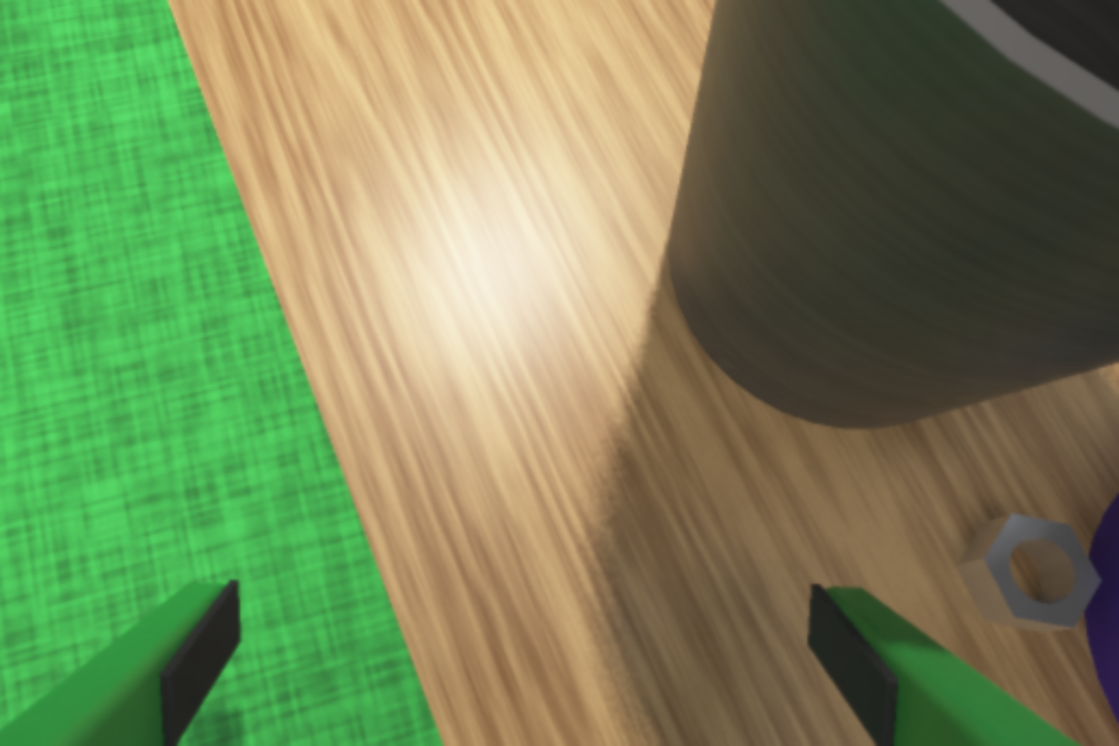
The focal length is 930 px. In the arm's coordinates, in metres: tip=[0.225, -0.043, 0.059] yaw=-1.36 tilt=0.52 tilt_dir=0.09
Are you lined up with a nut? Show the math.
Nut: at (1052, 565)
Where the gripper would land: (510, 626)
Offset right in the image ≈ 0.086 m
Offset up in the image ≈ 0.010 m
Image right, in the arm's axes = (cos(yaw), sin(yaw)) = (cos(-1.36), sin(-1.36)) = (0.209, -0.978)
Image up, in the arm's axes = (-sin(yaw), cos(yaw)) = (0.978, 0.209)
Move = offset right · image right + offset up · image up = 0.086 · (0.209, -0.978) + 0.010 · (0.978, 0.209) = (0.028, -0.082) m
Target = tip + move = (0.225, -0.043) + (0.028, -0.082) = (0.253, -0.125) m
Distance to move = √(0.028² + (-0.082)²) = 0.087 m
Lined up (within 0.02 m)? 0.087 ≥ 0.02, so no
